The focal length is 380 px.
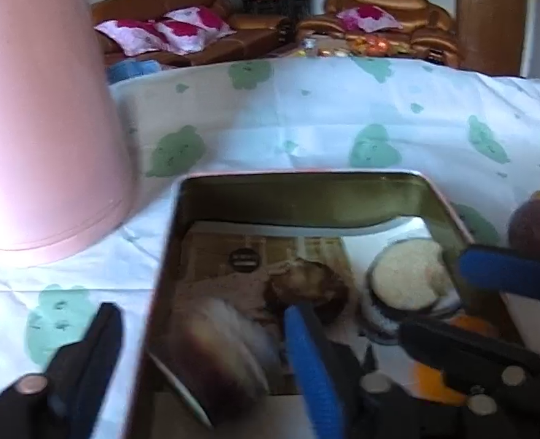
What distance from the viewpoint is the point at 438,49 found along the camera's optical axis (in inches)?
110.30

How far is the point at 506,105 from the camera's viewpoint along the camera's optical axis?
363 mm

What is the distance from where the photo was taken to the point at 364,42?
197.1 centimetres

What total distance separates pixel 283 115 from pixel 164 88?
0.116 metres

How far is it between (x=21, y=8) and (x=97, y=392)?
192 mm

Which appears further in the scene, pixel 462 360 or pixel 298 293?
pixel 298 293

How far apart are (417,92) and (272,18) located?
131.42 inches

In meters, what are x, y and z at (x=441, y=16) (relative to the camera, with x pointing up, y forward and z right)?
(1.934, 3.027, 1.775)

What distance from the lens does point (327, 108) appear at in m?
0.341

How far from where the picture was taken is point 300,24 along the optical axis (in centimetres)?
314.4

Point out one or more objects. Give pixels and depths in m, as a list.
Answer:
- purple cut fruit (220,361): 0.098 m
- tin tray (300,190): 0.220 m

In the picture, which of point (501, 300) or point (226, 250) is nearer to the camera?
point (501, 300)

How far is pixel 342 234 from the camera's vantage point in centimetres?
23.5

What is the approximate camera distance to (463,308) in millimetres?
175

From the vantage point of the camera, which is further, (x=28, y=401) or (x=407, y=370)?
(x=407, y=370)

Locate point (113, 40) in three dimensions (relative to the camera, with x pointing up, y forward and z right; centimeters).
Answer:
(113.4, 201.3, -94.0)

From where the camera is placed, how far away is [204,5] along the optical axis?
2.978 meters

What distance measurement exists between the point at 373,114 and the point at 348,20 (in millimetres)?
3229
